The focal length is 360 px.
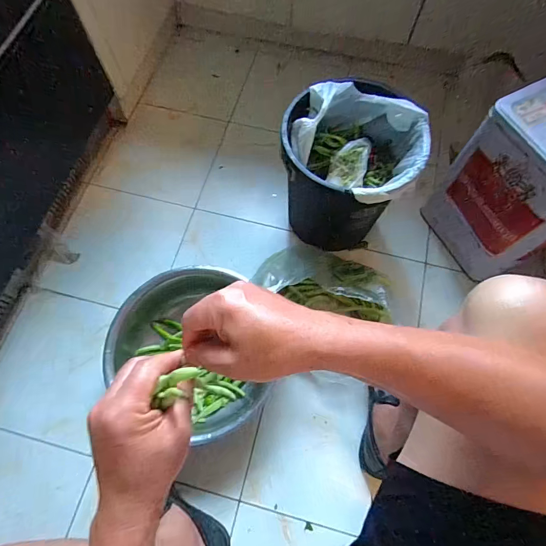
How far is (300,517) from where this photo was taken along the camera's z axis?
679 mm

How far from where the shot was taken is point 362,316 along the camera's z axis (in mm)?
745

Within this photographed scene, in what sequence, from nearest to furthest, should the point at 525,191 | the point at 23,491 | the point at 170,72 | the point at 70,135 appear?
the point at 525,191 → the point at 23,491 → the point at 70,135 → the point at 170,72

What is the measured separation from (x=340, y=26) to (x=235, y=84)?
0.34 metres

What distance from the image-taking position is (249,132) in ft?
3.41

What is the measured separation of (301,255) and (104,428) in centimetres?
53.8

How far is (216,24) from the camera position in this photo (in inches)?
40.16

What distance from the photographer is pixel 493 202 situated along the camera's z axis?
0.69 meters

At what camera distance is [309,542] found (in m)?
0.66

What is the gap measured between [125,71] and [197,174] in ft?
1.03

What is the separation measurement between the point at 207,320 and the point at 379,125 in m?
0.62

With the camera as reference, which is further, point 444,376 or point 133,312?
point 133,312

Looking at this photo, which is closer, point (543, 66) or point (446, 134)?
point (543, 66)

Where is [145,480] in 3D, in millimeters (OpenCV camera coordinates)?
(-101, 165, 284)

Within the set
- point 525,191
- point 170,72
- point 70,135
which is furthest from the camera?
point 170,72

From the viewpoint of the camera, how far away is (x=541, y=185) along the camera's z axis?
0.59 metres

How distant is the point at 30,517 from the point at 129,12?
3.720ft

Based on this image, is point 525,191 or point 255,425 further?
point 255,425

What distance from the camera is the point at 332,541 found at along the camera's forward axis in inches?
25.66

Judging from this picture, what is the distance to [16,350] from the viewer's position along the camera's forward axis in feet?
2.64

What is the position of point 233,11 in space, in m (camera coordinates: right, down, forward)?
(-0.111, -0.744, 1.017)

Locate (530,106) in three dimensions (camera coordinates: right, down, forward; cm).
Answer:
(43.8, -28.3, 60.8)

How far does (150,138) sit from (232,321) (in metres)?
0.87
